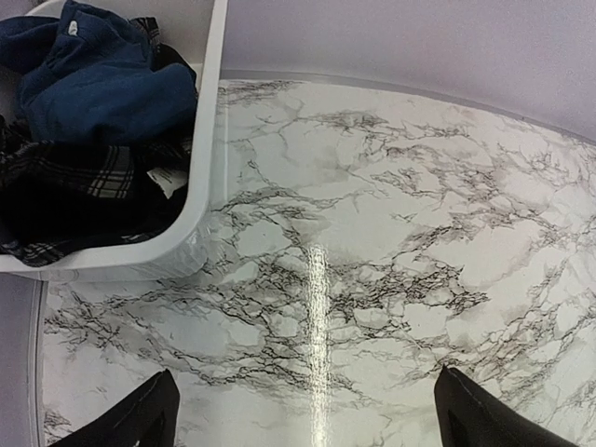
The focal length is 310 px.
The navy t-shirt at pixel (x=112, y=92) — left of the gripper or not? Yes or no?

Yes.

Please report the up or down distance, in the wrist camera image, between the gripper's pointing line and the white bin at pixel (x=209, y=141). [centimeters] Count up as positive.

6.1

my fingertips and the plaid garment at pixel (x=83, y=181): how far apart in centimeters?

19.1

The white bin at pixel (x=209, y=141), left of the hand or right of it?

left

